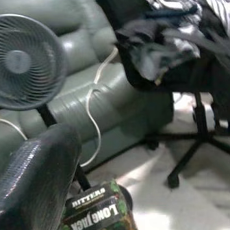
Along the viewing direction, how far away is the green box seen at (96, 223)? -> I'd say 84.6 centimeters.
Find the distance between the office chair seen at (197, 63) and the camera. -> About 78.5 centimeters from the camera.
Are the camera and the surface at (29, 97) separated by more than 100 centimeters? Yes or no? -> No.
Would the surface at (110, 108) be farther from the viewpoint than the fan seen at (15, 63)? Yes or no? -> Yes.
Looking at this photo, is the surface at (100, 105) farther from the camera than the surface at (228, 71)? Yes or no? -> Yes.
